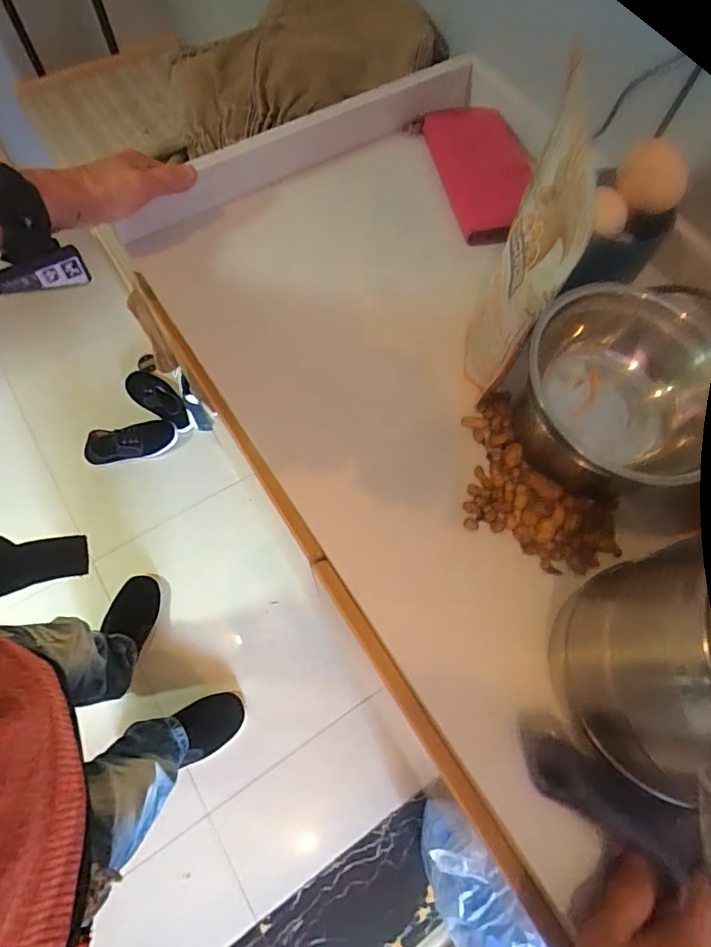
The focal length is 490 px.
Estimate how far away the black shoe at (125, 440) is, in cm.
124.9
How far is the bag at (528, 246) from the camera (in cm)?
33.8
